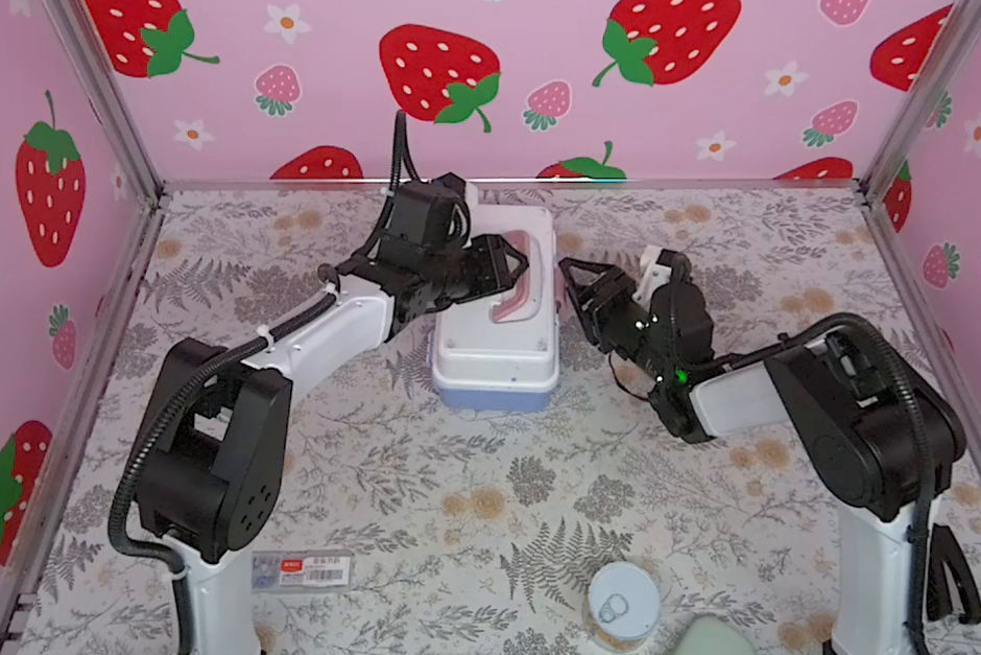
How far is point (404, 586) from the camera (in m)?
0.850
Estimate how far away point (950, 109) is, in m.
1.097
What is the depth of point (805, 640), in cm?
81.3
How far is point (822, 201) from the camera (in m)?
1.229
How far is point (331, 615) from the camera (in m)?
0.833
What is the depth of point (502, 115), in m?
1.185
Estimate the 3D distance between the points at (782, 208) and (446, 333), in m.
0.632
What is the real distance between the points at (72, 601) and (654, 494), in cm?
67.2
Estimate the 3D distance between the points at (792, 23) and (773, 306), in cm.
39.9
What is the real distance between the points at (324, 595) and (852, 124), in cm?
102.0
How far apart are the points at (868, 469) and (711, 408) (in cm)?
22.0
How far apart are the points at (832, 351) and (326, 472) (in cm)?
59.6
